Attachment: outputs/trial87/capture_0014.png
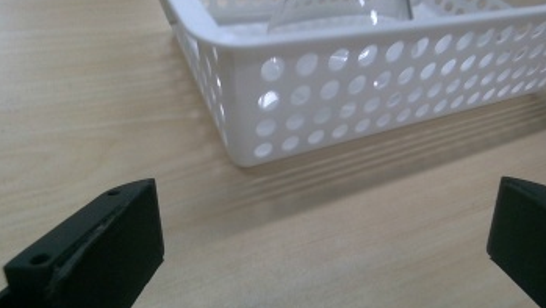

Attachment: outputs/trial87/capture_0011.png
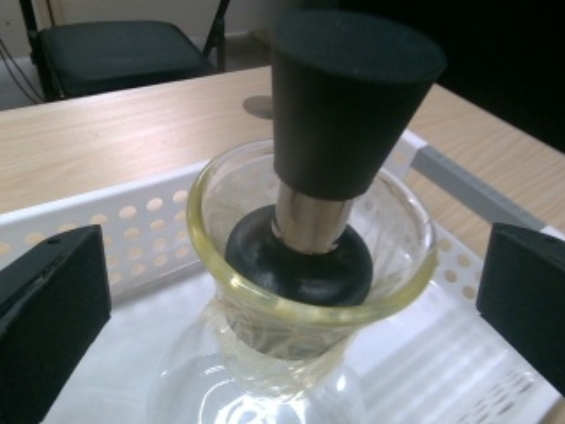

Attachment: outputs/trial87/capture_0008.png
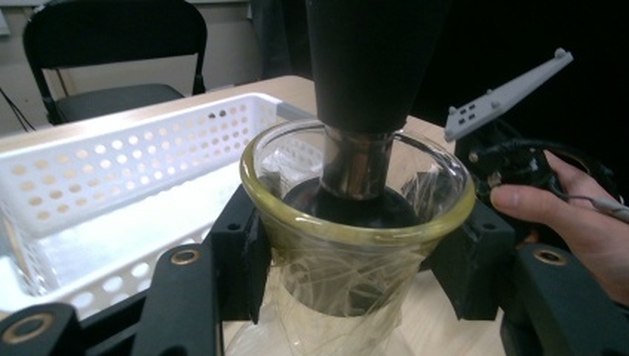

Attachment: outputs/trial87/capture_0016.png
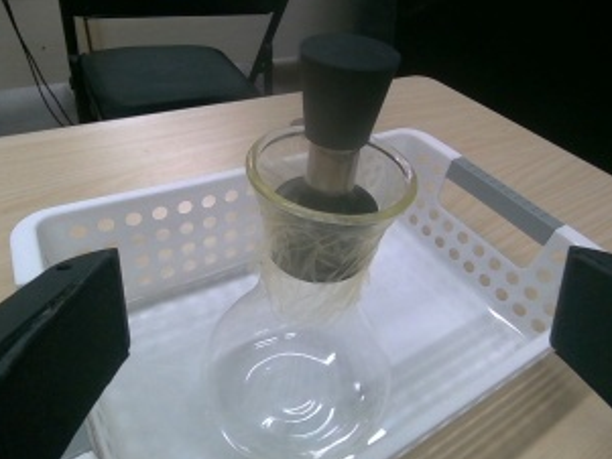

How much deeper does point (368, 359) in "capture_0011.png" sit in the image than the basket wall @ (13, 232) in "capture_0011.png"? 6.3 cm
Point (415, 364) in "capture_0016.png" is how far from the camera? 25.8 cm
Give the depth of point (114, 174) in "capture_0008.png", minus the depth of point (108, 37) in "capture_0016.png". -107.0 cm
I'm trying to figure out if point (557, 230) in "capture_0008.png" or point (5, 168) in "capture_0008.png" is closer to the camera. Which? Point (557, 230) in "capture_0008.png"
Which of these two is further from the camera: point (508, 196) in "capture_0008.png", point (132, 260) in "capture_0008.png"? Point (508, 196) in "capture_0008.png"
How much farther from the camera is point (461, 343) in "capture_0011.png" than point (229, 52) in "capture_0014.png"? 12.2 cm
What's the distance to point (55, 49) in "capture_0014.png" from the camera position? 23.3 cm
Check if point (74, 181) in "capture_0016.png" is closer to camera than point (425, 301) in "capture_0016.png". No
